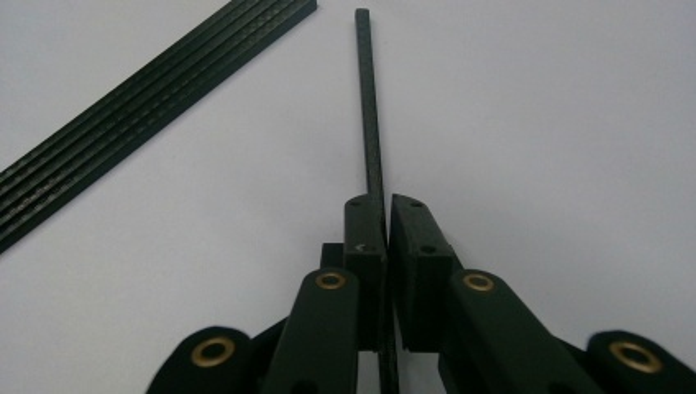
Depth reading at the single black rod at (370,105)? 0.138 m
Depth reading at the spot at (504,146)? 0.130 m
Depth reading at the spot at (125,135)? 0.136 m
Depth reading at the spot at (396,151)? 0.131 m
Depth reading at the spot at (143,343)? 0.108 m
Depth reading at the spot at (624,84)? 0.139 m
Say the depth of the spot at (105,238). 0.123 m
